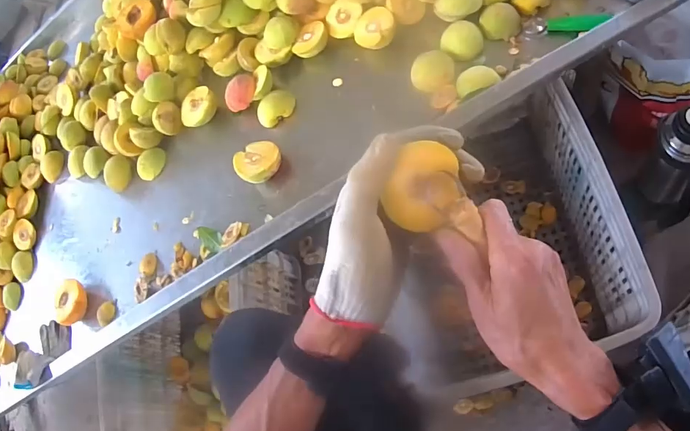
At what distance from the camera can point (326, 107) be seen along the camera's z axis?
2.032 ft

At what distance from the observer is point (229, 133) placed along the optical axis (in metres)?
0.678

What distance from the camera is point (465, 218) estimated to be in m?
0.296

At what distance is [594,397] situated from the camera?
10.11 inches

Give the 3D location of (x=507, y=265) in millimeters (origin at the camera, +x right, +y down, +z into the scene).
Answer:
(106, 34, 283)

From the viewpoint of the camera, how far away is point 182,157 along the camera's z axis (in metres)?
0.692

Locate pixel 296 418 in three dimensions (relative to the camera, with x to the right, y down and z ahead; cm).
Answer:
(-4.4, 16.3, 33.6)

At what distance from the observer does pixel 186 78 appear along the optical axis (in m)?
0.718

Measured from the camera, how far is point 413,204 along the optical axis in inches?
12.17

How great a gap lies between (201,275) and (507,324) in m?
0.375

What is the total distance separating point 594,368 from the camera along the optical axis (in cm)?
26.7

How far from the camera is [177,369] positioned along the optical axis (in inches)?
38.95

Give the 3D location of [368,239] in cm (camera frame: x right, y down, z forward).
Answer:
(1.5, 1.5, 29.5)
